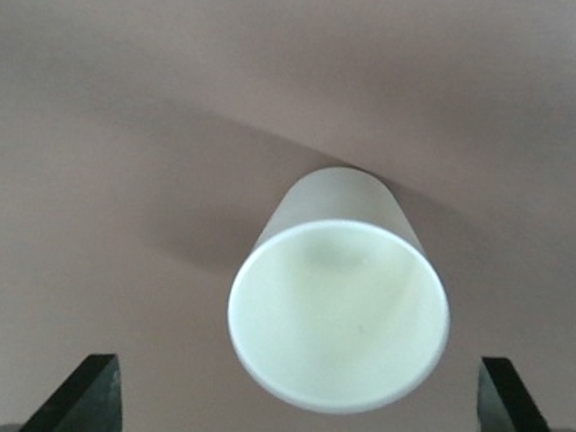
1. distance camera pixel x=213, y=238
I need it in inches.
about 11.7 in
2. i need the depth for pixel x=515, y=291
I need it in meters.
about 0.300 m
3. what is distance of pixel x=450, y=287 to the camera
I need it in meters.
about 0.302 m
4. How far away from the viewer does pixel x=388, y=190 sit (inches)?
about 11.0 in
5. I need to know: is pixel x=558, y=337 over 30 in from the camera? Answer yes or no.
no
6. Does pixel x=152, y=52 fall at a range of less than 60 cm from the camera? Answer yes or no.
yes
